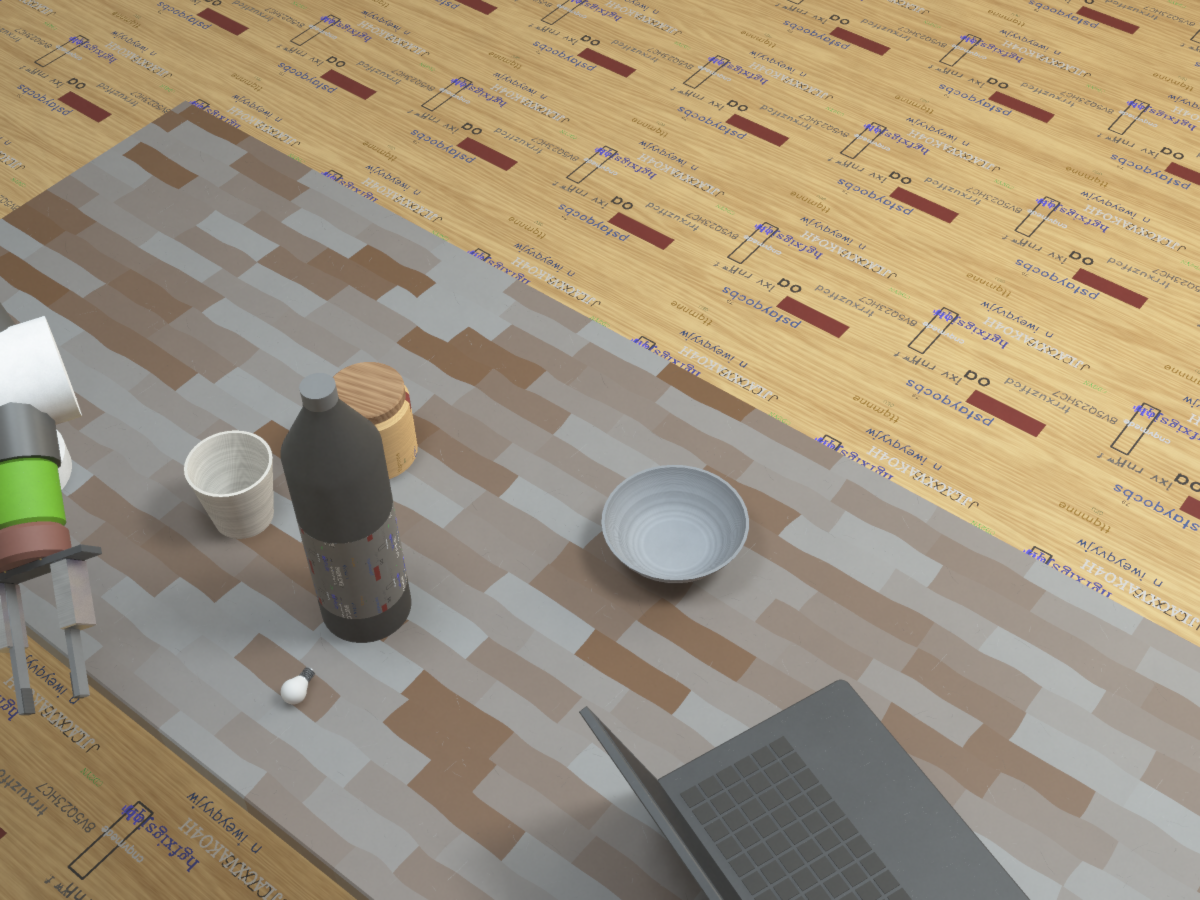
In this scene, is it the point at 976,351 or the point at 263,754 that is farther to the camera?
the point at 976,351

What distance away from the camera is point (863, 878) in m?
1.318

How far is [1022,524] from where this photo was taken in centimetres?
248.9

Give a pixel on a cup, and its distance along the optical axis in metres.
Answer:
[233, 473], 1.603 metres

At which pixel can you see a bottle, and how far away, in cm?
[346, 515], 135.6 cm

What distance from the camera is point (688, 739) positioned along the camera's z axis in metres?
1.424

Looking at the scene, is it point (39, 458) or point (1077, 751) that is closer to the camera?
point (39, 458)

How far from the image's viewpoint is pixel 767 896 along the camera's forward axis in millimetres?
1309

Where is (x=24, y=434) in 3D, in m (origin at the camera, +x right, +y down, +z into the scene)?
(-0.439, -0.012, 1.194)

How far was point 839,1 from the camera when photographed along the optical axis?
11.379ft

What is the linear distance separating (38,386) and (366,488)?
0.932ft

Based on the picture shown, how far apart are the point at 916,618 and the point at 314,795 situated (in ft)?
1.930

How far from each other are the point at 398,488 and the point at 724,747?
452 mm

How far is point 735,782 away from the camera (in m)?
1.380

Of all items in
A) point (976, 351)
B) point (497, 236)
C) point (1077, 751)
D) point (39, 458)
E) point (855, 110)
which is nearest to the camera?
point (39, 458)

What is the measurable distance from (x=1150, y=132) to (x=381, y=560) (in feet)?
7.477

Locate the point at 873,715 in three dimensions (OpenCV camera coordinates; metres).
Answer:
(0.249, 0.241, 1.423)

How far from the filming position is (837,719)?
1.421 metres

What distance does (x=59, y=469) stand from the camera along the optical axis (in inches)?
63.59
